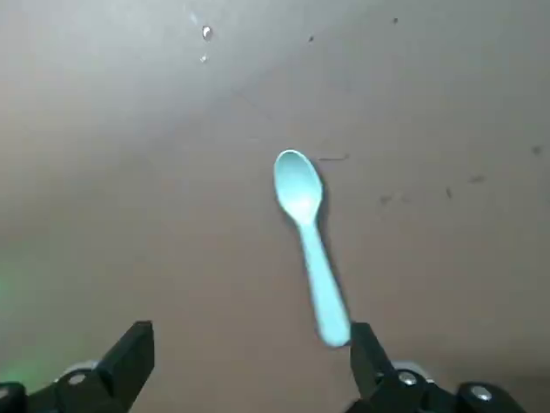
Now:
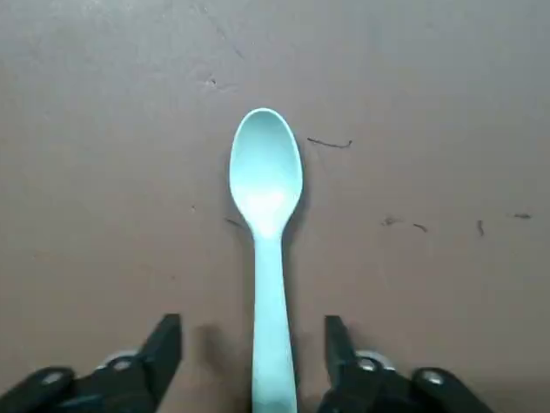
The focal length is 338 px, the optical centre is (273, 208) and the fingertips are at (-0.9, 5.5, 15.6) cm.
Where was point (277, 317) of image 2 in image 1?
[326, 277]
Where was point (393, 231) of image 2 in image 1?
[388, 205]
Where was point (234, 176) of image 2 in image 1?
[280, 192]
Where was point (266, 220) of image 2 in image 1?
[303, 215]
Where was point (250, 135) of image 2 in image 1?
[283, 168]
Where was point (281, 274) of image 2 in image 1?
[320, 249]
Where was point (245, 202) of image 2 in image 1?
[289, 206]
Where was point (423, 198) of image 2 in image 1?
[403, 179]
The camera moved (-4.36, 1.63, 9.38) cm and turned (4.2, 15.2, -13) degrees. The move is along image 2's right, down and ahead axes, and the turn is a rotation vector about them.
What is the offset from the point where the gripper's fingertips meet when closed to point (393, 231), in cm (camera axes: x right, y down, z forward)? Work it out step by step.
In image 1: (388, 205)
Lens distortion: small
With the camera's turn undone = (388, 205) rotated by (-4.2, -15.2, 13) degrees = (290, 244)
Shift in x = 290 - 393 = -103 px
Pixels from centre = 290 - 273 = 17 px
Depth = (focal length · move right - pixels from centre · move ahead) / shift = (338 · (-4.36) - 17 · 9.38) / (-103) = (-1473.68 - 159.46) / (-103) = -1633.14 / (-103) = 15.9 cm
Right of the camera = (x - centre x) · depth / focal length = (393 - 273) · 15.9 / 338 = 5.6 cm
Down from the camera = (y - centre y) · depth / focal length = (231 - 208) · 15.9 / 338 = 1.1 cm
Offset = (right, down, depth) - fingertips = (5.6, 1.1, 15.9) - (-0.9, 5.5, 15.6) = (6.5, -4.4, 0.3) cm
Between the fingers? no
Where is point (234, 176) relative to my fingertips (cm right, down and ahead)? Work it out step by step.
In image 1: (280, 192)
Lens distortion: small
With the camera's turn undone = (280, 192) rotated by (-4.2, -15.2, 13) degrees = (190, 208)
Shift in x = 190 - 234 = -44 px
Pixels from centre = 190 - 273 = -83 px
Depth = (focal length · move right - pixels from centre · move ahead) / shift = (338 · (-4.36) - (-83) · 9.38) / (-44) = (-1473.68 - (-778.54)) / (-44) = -695.14 / (-44) = 15.8 cm
Right of the camera = (x - centre x) · depth / focal length = (234 - 273) · 15.8 / 338 = -1.8 cm
Down from the camera = (y - centre y) · depth / focal length = (176 - 208) · 15.8 / 338 = -1.5 cm
Offset = (right, down, depth) - fingertips = (-1.8, -1.5, 15.8) - (-0.9, 5.5, 15.6) = (-0.9, -7.0, 0.2) cm
Between the fingers? no
